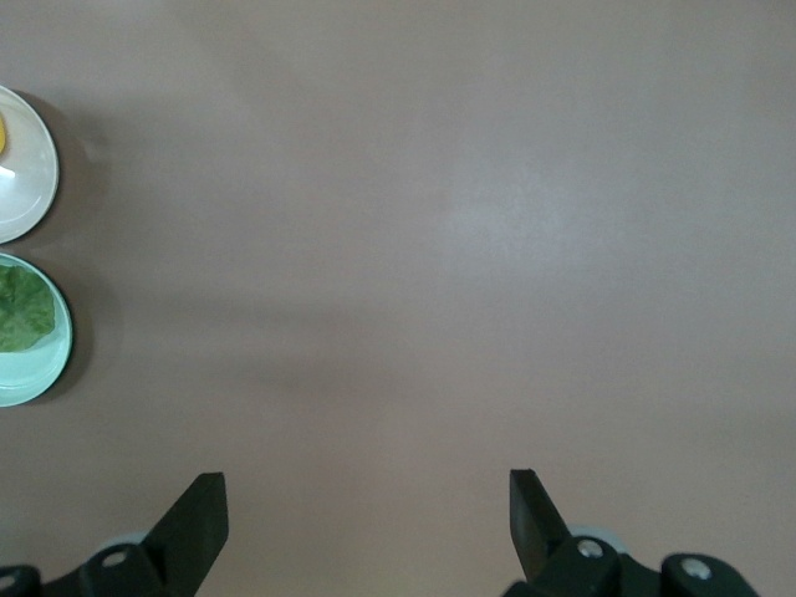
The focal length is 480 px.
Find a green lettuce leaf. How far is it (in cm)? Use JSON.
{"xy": [26, 297], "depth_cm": 60.9}
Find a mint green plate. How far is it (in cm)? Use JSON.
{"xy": [29, 372], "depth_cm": 61.8}
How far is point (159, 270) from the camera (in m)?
0.62
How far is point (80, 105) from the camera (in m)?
0.60
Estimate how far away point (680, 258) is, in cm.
60.4
